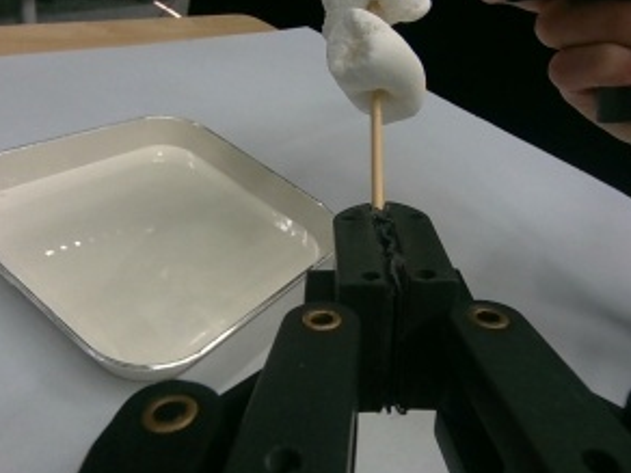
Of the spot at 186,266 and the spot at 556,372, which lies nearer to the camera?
spot at 556,372
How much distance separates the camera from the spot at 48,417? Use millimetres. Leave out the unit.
166
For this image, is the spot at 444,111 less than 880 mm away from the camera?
Yep
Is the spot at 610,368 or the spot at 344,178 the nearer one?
spot at 610,368
